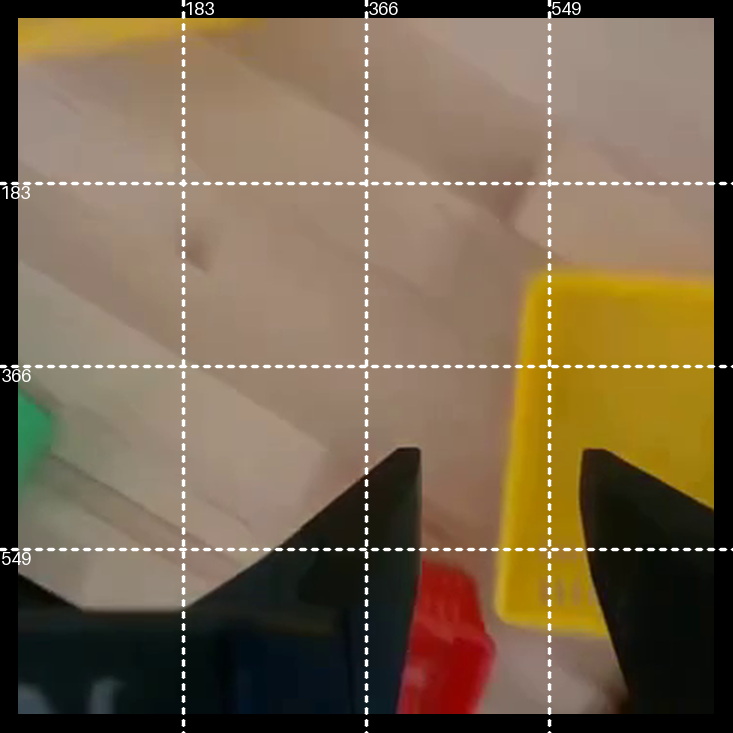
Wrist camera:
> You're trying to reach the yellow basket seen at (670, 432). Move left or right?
right
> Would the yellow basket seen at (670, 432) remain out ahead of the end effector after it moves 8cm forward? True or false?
true
